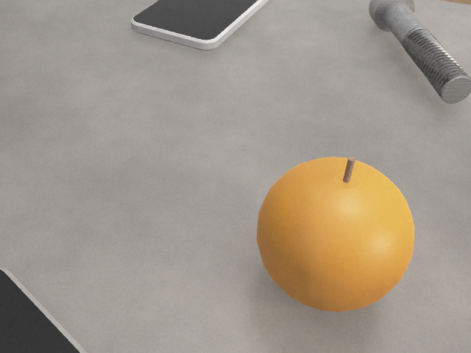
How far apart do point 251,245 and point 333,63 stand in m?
0.178

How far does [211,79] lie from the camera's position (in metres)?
0.332

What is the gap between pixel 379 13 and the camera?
0.382 metres

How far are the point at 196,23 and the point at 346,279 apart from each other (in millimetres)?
259

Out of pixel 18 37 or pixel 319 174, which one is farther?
pixel 18 37

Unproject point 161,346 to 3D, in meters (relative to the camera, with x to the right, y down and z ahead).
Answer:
(-0.028, 0.064, 0.189)

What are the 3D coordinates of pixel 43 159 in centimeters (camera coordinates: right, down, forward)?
(-10.1, -0.9, 26.6)

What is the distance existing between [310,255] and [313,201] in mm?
19

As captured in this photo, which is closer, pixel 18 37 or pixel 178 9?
pixel 18 37

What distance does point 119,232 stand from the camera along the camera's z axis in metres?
0.230

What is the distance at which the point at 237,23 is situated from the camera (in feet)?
1.250

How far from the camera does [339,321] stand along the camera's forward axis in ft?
0.657

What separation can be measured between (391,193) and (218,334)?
8.4cm

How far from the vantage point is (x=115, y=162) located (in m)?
0.266

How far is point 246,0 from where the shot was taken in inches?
16.05

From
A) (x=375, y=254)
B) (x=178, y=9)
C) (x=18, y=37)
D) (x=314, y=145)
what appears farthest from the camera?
(x=178, y=9)

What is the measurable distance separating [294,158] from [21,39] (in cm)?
22.4

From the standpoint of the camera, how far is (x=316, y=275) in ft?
0.566

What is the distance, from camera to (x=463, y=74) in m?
0.300

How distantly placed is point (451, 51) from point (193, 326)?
0.957ft

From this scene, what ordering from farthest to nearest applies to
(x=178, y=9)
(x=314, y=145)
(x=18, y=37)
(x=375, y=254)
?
(x=178, y=9) > (x=18, y=37) > (x=314, y=145) > (x=375, y=254)

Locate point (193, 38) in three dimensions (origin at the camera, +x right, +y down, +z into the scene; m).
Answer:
(-0.029, -0.098, 0.356)

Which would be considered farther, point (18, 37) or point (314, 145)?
point (18, 37)
